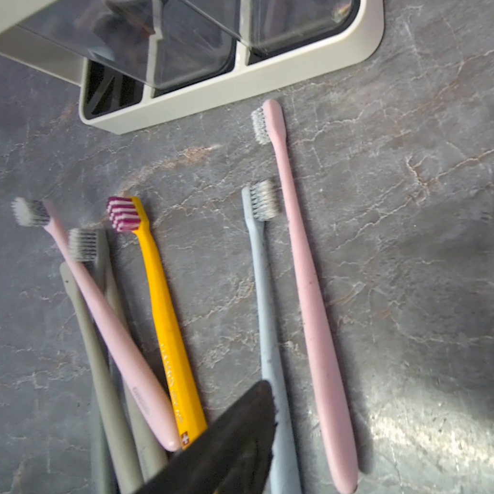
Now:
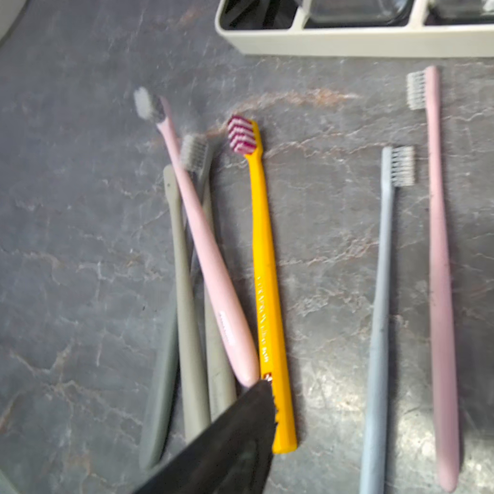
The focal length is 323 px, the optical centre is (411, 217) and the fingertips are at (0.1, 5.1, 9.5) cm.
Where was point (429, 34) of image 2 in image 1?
[254, 72]
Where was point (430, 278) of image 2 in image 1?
[299, 298]
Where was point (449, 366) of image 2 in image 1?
[330, 375]
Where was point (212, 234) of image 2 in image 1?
[119, 315]
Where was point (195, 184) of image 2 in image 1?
[93, 272]
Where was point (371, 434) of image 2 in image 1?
[278, 461]
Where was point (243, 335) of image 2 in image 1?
[160, 402]
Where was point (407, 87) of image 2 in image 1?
[253, 125]
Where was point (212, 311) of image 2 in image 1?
[128, 389]
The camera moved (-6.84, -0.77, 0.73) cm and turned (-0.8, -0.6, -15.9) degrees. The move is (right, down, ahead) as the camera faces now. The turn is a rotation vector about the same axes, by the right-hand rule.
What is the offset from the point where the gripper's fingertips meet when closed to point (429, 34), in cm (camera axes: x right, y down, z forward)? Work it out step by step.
Match in image 1: (254, 72)
Lens distortion: small
Corrected for the turn = (254, 72) rotated by (0.8, 0.6, 15.9) degrees = (303, 30)
Parallax in x = 303 - 429 = -126 px
Pixels from centre = 303 - 411 = -108 px
Depth = (focal length * move right - pixels from centre * move ahead) / parallax = (323 * (-6.84) - (-108) * 0.73) / (-126) = (-2209.32 - (-78.84)) / (-126) = -2130.48 / (-126) = 16.9 cm
Right of the camera: about 0.9 cm
Down from the camera: about -8.9 cm
From the fingertips = (right, down, depth) - fingertips = (0.9, -8.9, 16.9) - (0.1, 5.1, 9.5) = (0.8, -14.0, 7.4) cm
If I closed now, would that point be between the fingertips? no
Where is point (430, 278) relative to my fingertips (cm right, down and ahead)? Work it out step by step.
Match in image 1: (299, 298)
Lens distortion: small
Corrected for the turn = (299, 298) rotated by (0.8, 0.6, 15.9) degrees = (286, 260)
Parallax in x = 286 - 430 = -144 px
Pixels from centre = 286 - 411 = -125 px
Depth = (focal length * move right - pixels from centre * move ahead) / parallax = (323 * (-6.84) - (-125) * 0.73) / (-144) = (-2209.32 - (-91.25)) / (-144) = -2118.07 / (-144) = 14.7 cm
Right of the camera: about 0.9 cm
Down from the camera: about 2.6 cm
From the fingertips = (right, down, depth) - fingertips = (0.9, 2.6, 14.7) - (0.1, 5.1, 9.5) = (0.8, -2.5, 5.2) cm
If I closed now, would that point be between the fingertips? no
